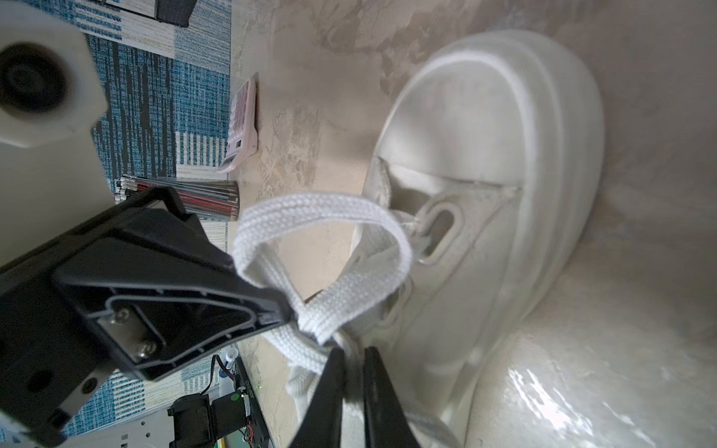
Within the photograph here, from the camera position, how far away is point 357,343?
0.305 feet

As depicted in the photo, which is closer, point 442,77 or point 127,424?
point 442,77

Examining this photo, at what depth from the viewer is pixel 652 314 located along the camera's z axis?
0.286 feet

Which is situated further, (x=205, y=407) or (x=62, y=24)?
(x=205, y=407)

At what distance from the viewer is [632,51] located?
0.09 m

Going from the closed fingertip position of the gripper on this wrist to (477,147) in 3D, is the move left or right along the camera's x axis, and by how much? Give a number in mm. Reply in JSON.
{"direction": "right", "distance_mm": 41}

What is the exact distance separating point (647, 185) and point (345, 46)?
0.21 metres

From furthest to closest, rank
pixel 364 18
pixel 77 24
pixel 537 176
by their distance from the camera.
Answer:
1. pixel 77 24
2. pixel 364 18
3. pixel 537 176

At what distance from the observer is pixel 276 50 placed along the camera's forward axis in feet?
1.12

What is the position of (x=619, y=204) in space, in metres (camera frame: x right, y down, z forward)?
(0.097, -0.006, 0.092)

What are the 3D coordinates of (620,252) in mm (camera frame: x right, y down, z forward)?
(98, 11, 93)

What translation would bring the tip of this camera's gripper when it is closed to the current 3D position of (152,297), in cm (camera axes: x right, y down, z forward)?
(-7.8, -2.2, 0.4)

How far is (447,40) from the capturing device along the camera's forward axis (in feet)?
0.47

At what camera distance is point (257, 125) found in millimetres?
413

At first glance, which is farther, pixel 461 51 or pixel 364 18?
pixel 364 18

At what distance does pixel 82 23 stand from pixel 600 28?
2.451ft

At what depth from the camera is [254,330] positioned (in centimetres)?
11.0

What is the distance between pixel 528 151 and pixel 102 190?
0.615 ft

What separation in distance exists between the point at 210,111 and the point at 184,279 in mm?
643

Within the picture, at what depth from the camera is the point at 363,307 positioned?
0.09 meters

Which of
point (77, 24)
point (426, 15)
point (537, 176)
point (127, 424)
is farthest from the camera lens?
point (77, 24)

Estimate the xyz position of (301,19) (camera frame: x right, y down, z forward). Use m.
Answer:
(-0.058, -0.209, 0.280)

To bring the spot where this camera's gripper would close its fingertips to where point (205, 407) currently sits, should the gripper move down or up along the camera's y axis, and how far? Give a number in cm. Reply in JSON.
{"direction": "down", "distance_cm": 26.8}

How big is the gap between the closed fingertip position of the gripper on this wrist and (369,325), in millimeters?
15

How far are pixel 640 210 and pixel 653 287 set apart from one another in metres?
0.03

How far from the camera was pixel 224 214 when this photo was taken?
0.52m

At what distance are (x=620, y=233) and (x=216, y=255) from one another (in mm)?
159
